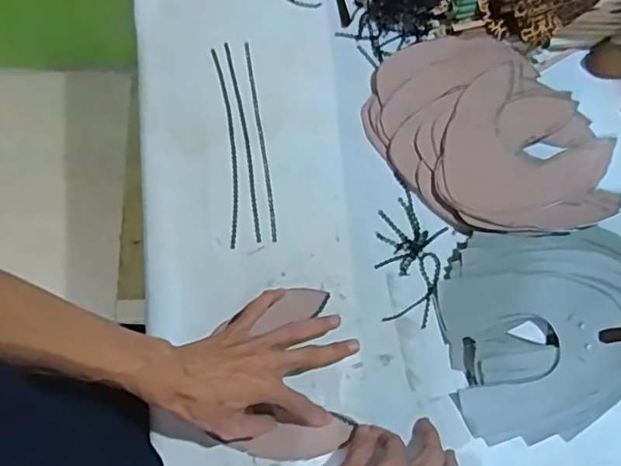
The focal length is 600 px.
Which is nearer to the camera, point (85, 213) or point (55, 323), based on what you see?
point (55, 323)

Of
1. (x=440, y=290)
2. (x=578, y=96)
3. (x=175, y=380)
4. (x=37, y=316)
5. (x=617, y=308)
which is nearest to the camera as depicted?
(x=37, y=316)

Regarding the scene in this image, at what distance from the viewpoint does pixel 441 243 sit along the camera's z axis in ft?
2.10

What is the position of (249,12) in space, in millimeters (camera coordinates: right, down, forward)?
(-73, -263, 713)

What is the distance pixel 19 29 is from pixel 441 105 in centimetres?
136.5

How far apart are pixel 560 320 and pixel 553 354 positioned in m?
0.03

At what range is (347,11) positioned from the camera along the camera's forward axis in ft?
2.35

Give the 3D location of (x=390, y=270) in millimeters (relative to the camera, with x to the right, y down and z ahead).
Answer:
(86, 40, 635)

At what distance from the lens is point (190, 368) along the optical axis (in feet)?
1.64

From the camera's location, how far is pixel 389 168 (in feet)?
2.19

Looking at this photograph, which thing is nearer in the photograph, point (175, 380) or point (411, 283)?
point (175, 380)

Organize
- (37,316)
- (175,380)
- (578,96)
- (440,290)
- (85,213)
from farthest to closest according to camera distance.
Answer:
(85,213) > (578,96) > (440,290) > (175,380) > (37,316)

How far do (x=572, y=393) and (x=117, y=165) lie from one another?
1247 mm

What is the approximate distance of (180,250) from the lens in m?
0.63

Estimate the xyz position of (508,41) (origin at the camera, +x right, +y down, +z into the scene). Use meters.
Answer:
(0.225, -0.218, 0.680)

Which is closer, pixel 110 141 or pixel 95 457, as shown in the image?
pixel 95 457

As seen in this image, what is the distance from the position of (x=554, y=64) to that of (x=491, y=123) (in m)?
0.11

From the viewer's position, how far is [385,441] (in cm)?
55.9

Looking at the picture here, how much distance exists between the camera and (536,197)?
637 mm

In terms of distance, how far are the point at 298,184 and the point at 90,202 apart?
100.6 cm

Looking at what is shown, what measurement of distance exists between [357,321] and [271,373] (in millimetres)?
123

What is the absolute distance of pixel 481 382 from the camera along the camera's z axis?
586 millimetres

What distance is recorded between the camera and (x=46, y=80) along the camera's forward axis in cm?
158.2
